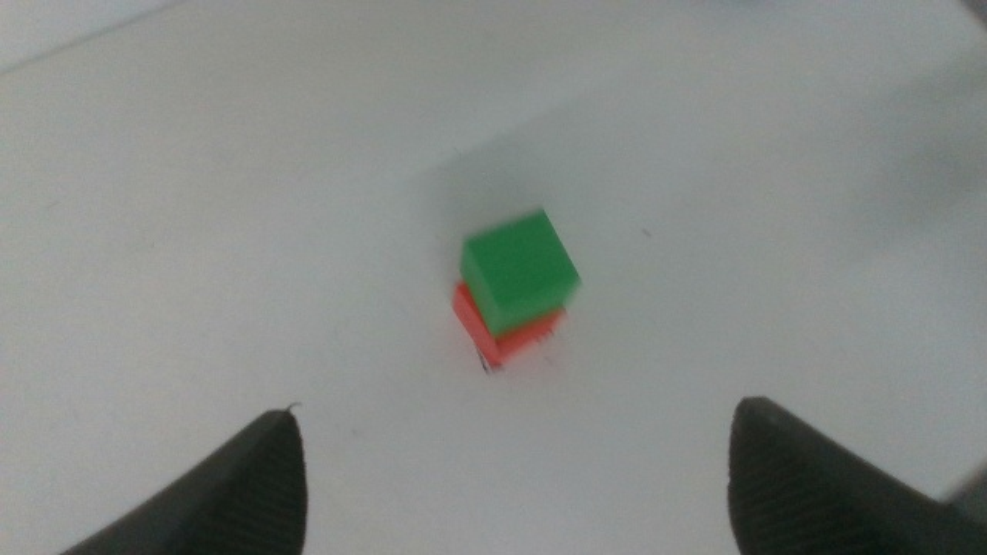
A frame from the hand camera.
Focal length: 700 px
- how far till the fingertips are even with the green cube
- It's 24.4 cm.
- Is the gripper's aim off the green cube by no more than 4 cm? True or false?
- False.
